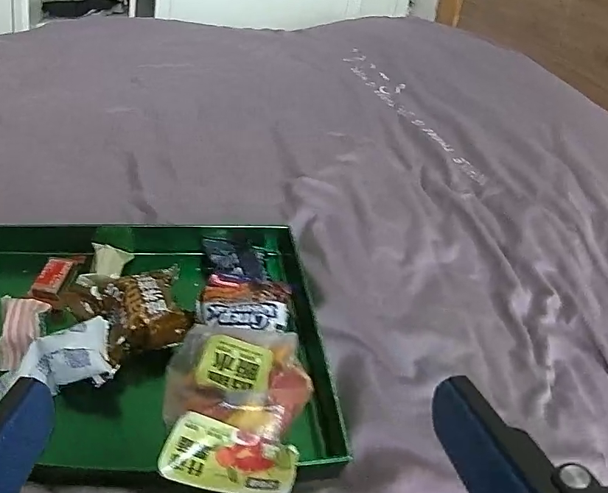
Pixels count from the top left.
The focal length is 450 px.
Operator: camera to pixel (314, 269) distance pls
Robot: 0.384 m
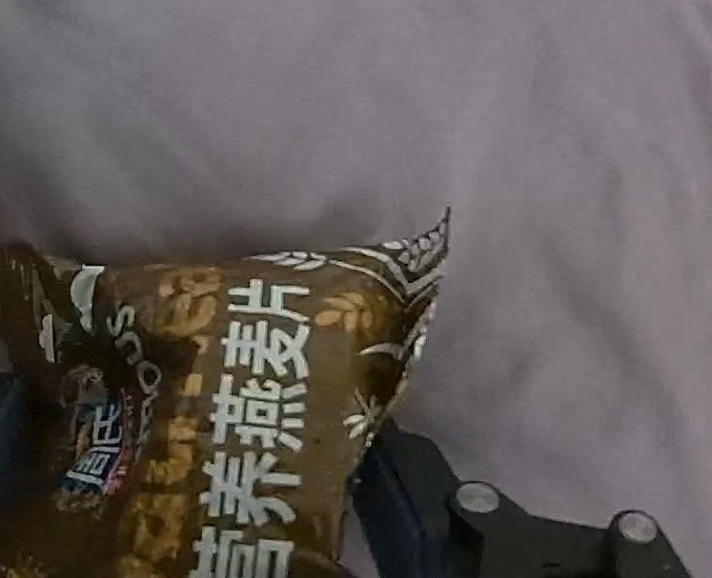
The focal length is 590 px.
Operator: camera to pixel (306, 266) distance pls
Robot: 0.098 m
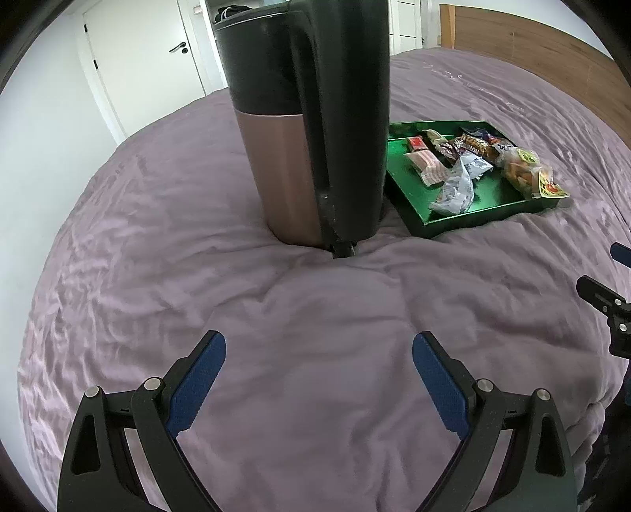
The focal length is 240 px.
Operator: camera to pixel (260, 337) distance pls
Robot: 0.179 m
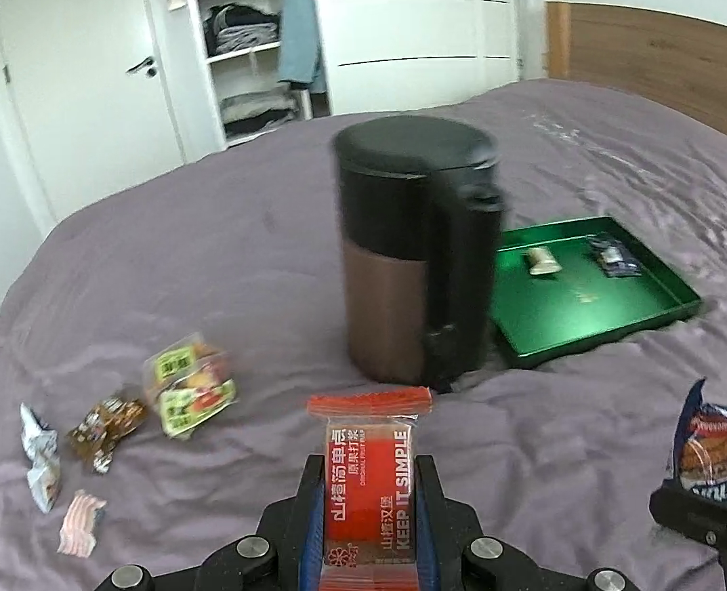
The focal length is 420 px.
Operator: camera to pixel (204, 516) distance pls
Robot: 0.260 m
